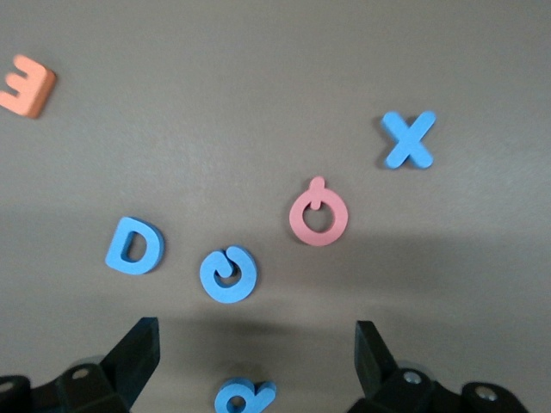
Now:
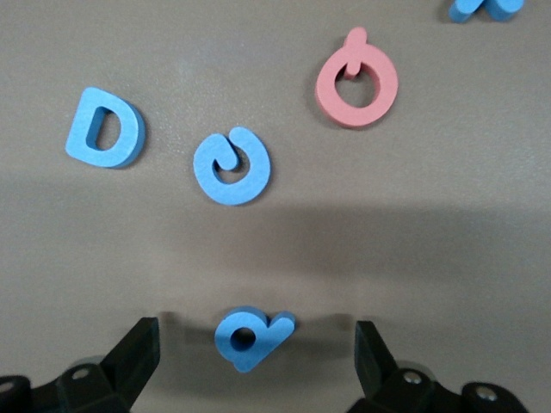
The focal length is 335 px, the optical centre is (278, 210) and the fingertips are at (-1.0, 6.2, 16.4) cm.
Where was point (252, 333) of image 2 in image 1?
[243, 400]
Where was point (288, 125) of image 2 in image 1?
[270, 243]
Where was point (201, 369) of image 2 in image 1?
out of view
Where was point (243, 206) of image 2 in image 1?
[236, 303]
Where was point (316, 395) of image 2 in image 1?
out of view
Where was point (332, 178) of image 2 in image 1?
[303, 280]
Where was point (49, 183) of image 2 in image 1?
[90, 286]
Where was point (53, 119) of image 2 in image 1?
[97, 240]
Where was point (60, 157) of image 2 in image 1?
[101, 267]
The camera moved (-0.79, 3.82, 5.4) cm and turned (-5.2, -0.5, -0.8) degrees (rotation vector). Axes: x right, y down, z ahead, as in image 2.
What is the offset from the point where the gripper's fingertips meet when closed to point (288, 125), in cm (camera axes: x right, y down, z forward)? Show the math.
Match in image 1: (270, 243)
Lens distortion: small
Corrected for the turn = (270, 243) rotated by (5.2, 0.5, 0.8) degrees = (273, 212)
Parallax in y = 212 - 125 = 87 px
Pixels from centre = 212 - 210 = 2 px
Depth = (focal length × move down - pixels from centre × move ahead) / parallax = (335 × 3.82 - 2 × 5.4) / 87 = (1279.7 - 10.8) / 87 = 1268.9 / 87 = 14.6 cm
Right of the camera = (x - centre x) × depth / focal length = (288 - 278) × 14.6 / 335 = 0.4 cm
Down from the camera = (y - centre y) × depth / focal length = (125 - 210) × 14.6 / 335 = -3.7 cm
From the fingertips = (right, down, depth) - fingertips = (0.4, -3.7, 14.6) - (-1.0, 6.2, 16.4) = (1.4, -9.9, -1.8) cm
Would the fingertips close on that exact spot? no
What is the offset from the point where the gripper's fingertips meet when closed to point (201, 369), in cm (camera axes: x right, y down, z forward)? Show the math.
Match in image 1: out of view, so can't triangulate
Depth by eye ≈ 15.6 cm
Right of the camera = (x - centre x) × depth / focal length = (201 - 278) × 15.6 / 335 = -3.6 cm
Down from the camera = (y - centre y) × depth / focal length = (369 - 210) × 15.6 / 335 = 7.4 cm
From the fingertips = (right, down, depth) - fingertips = (-3.6, 7.4, 15.6) - (-1.0, 6.2, 16.4) = (-2.6, 1.2, -0.8) cm
Would the fingertips close on that exact spot? maybe
